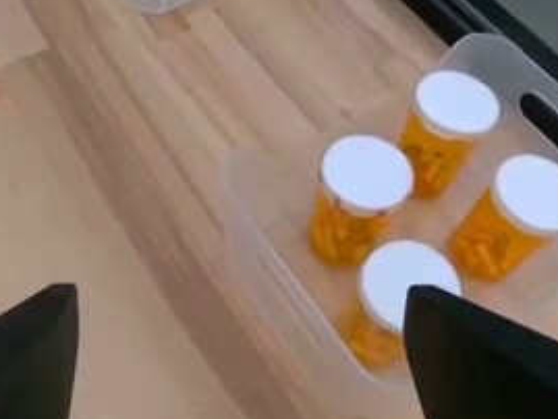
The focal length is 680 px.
**Question:** Given a 0.02 meters finger opening, is the white cap seen at (364, 166) narrow enough?
**Answer:** No.

**Question:** Right or left? Which way must the white cap seen at (364, 166) be moved for it to appear horizontally centred in the photo?
**Answer:** left

